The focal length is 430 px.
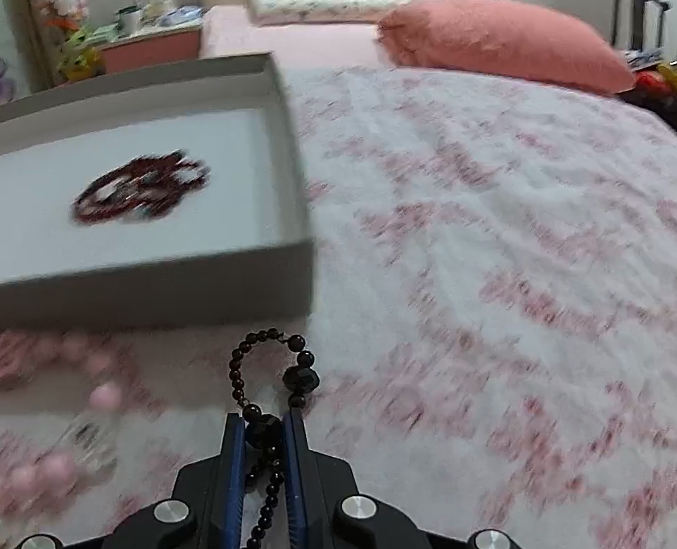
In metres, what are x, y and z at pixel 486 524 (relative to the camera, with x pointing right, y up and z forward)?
(0.046, -0.070, 0.107)

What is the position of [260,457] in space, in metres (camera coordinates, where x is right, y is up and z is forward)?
(-0.022, -0.053, 0.118)

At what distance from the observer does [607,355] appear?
0.499 feet

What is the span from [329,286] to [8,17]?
221.7cm

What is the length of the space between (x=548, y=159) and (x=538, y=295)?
13.3 centimetres

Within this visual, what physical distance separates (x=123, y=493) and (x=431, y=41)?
1126 millimetres

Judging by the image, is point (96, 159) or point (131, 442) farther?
point (96, 159)

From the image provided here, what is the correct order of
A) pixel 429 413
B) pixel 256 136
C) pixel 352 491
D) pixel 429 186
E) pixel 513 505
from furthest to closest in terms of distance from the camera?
1. pixel 256 136
2. pixel 429 186
3. pixel 429 413
4. pixel 513 505
5. pixel 352 491

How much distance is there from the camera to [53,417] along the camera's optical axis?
4.65 inches

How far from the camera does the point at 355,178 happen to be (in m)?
0.22

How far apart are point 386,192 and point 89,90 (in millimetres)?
226

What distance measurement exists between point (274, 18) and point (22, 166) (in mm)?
1558

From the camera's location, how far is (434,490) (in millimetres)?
114

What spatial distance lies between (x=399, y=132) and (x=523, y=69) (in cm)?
98.4

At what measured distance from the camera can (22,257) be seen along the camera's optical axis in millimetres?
170

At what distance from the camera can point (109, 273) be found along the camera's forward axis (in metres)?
0.12

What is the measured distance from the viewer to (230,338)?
147 millimetres

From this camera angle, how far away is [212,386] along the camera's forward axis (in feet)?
0.44

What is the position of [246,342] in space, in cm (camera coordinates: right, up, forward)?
(-3.1, -2.3, 14.2)

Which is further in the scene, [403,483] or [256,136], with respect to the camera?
[256,136]

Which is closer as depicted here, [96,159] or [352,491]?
[352,491]

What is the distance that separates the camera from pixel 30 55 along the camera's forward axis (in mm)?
1547

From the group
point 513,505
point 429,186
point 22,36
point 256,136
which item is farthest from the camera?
point 22,36
